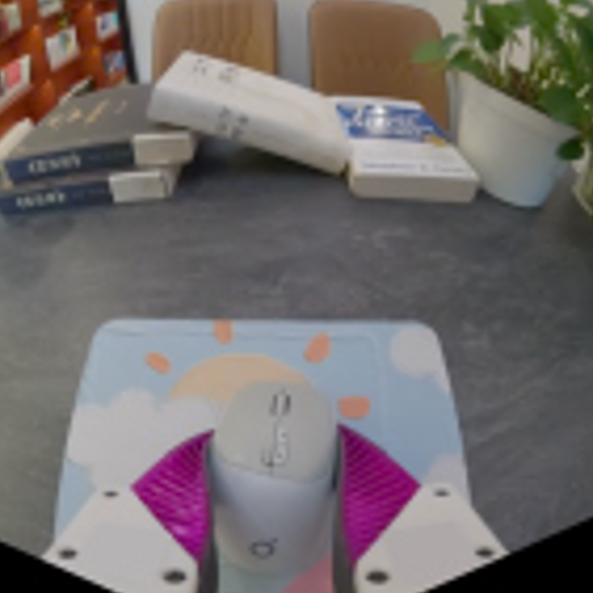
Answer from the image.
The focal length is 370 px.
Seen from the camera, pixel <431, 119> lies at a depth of 43.3 cm.
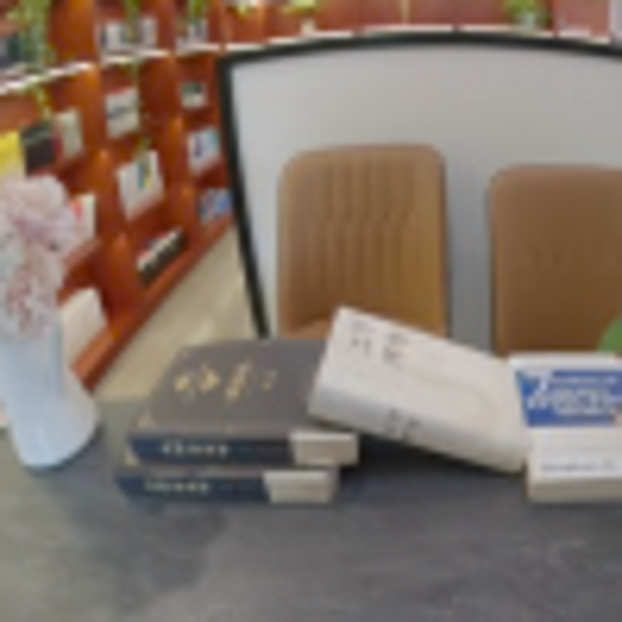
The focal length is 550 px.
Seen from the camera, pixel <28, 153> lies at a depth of 197.8 cm.
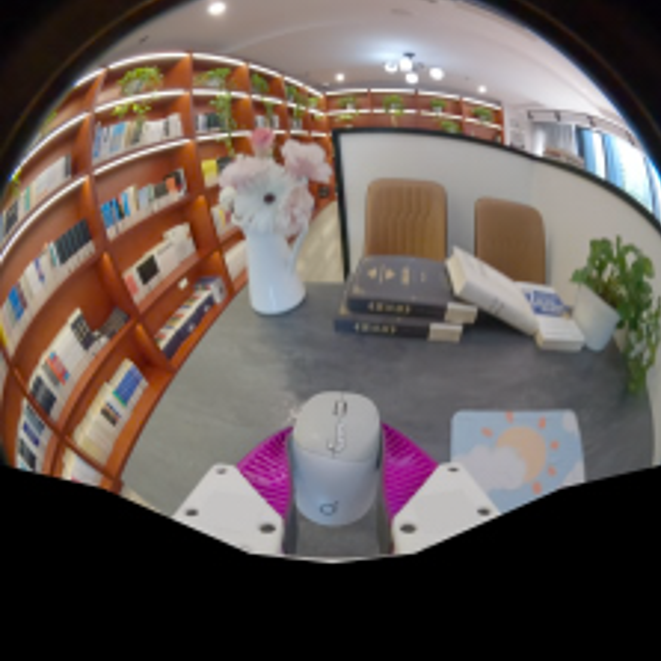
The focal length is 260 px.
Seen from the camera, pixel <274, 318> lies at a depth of 54.1 cm.
